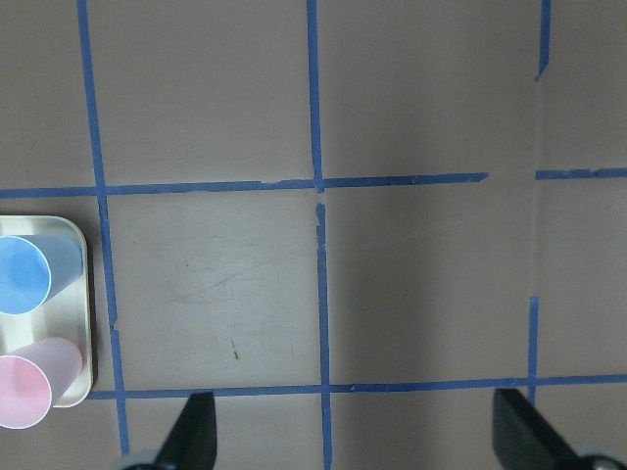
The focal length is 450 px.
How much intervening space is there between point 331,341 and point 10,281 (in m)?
0.346

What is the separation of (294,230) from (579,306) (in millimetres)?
337

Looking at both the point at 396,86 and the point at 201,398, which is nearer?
the point at 201,398

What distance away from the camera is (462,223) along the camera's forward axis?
50.6cm

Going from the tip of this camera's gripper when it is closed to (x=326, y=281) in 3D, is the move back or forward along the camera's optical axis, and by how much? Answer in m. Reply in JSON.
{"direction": "forward", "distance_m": 0.356}

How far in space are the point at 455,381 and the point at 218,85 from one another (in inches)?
16.83

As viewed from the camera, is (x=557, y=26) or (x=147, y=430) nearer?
(x=557, y=26)

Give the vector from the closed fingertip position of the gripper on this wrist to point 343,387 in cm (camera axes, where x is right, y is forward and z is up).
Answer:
(1.9, 37.3, -11.9)

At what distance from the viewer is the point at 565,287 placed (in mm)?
516

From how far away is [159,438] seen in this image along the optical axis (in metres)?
0.544

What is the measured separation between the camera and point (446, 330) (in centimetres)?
52.3

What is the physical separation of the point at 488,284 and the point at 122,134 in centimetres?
43.8

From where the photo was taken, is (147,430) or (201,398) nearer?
(201,398)

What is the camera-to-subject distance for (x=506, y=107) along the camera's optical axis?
1.602 feet

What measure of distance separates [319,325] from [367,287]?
0.233 ft

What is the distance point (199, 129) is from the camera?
493 millimetres

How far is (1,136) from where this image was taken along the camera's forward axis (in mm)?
494

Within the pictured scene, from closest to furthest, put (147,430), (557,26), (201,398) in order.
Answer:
1. (201,398)
2. (557,26)
3. (147,430)

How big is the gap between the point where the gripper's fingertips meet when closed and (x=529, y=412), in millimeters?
58

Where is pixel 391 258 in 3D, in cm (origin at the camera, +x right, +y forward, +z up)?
(8.5, 51.2, -2.5)

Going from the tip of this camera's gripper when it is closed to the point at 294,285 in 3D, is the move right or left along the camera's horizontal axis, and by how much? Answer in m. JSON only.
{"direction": "left", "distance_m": 0.037}

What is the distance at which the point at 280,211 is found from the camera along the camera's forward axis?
0.505m

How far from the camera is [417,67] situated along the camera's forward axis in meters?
0.483

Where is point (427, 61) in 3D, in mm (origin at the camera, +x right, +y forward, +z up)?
(118, 482, 186)

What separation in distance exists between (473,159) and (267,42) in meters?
0.254

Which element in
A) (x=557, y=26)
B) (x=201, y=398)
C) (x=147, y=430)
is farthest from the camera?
(x=147, y=430)

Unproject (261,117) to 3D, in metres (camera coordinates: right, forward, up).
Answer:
(-0.060, 0.490, 0.128)
